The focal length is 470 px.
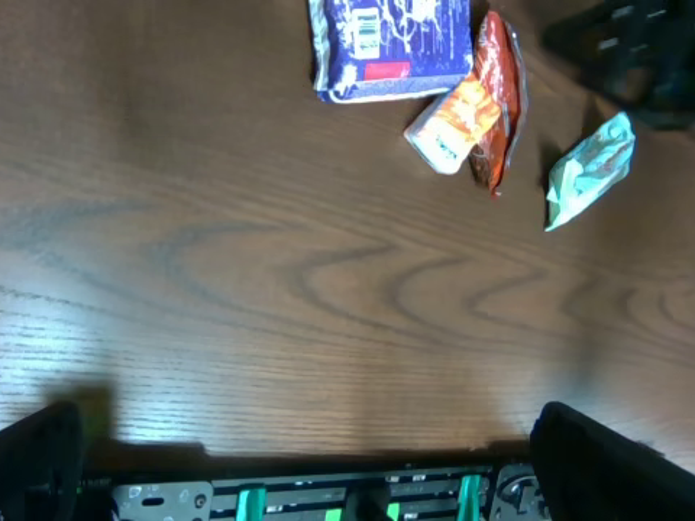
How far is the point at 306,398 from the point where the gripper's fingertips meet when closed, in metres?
0.334

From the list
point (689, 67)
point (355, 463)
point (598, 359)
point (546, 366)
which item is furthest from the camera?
point (598, 359)

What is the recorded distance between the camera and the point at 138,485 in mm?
325

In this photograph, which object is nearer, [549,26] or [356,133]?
[356,133]

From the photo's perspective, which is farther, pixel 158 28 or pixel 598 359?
pixel 598 359

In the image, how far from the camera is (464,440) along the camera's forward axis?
0.516m

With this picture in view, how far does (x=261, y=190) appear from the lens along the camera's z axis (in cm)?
37.3

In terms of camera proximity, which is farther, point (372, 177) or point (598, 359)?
point (598, 359)

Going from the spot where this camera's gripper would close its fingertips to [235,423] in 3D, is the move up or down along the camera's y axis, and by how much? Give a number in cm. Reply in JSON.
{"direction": "down", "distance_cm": 10.3}

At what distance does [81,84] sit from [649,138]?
24.71 inches

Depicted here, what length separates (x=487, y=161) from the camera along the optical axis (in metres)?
0.451

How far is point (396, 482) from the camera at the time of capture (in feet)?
1.480

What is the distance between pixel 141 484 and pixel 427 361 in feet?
0.923

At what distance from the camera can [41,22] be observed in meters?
0.286

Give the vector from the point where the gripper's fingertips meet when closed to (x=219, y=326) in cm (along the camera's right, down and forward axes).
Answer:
(-9.3, 1.9, 27.4)

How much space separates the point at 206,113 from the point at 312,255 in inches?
5.60

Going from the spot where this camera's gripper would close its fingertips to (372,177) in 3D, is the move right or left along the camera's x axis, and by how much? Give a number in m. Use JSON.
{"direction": "right", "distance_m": 0.031}

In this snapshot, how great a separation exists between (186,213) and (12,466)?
29.4 cm

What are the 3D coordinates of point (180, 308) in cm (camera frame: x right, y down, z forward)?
(-12.9, 3.7, 35.3)

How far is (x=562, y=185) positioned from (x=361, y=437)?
332mm

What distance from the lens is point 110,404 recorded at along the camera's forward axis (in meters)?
0.335

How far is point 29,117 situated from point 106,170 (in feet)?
0.184

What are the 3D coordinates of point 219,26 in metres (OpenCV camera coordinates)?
(-0.096, -0.174, 0.342)

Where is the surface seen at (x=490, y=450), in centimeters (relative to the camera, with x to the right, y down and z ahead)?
(15.7, 21.2, 53.6)

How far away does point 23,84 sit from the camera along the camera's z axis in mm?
285

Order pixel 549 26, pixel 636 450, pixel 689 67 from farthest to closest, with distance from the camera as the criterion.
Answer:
pixel 549 26, pixel 689 67, pixel 636 450

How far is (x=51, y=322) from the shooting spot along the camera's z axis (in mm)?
309
